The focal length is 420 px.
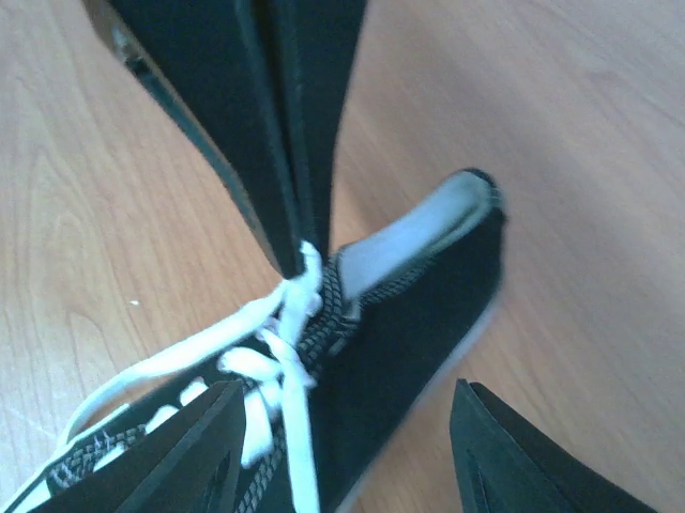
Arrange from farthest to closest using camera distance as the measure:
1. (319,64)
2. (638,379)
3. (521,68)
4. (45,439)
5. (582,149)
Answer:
(521,68), (582,149), (638,379), (45,439), (319,64)

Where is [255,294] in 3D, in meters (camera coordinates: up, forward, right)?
(-0.020, 0.214, -0.045)

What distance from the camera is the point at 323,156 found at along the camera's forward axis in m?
0.090

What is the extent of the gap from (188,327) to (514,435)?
0.173 metres

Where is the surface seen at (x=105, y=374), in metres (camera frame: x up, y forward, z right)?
(-0.055, 0.191, -0.109)

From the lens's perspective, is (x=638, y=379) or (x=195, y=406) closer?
(x=195, y=406)

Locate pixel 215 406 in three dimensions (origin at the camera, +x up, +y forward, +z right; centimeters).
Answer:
(-2.7, 7.5, -2.3)

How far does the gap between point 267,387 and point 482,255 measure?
0.105 metres

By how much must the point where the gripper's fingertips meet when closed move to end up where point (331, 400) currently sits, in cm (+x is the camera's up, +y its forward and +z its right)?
(-2.2, 6.5, -0.6)

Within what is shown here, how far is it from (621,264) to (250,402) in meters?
0.218

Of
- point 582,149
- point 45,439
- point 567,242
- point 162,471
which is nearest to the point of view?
point 162,471

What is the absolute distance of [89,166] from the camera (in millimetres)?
241

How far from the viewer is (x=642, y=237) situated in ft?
0.811

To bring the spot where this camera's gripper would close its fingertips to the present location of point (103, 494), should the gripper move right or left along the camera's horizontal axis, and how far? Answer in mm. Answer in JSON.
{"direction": "left", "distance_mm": 30}

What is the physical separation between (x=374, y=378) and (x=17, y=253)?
19.3cm

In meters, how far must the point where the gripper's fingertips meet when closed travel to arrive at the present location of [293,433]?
0.058

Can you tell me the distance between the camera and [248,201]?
3.52 inches

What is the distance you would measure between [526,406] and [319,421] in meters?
0.106

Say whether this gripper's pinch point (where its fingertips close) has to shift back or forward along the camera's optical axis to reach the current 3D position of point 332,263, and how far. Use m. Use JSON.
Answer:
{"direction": "forward", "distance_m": 0.059}

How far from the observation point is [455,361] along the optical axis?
20.7 cm

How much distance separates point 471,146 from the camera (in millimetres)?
269

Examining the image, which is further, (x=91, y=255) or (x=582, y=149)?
(x=582, y=149)

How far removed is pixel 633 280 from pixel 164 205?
266 millimetres

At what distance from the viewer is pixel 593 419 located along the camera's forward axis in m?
0.199

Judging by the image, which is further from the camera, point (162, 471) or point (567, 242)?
point (567, 242)

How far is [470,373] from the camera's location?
204 millimetres

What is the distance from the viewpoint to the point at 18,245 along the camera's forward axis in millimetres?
216
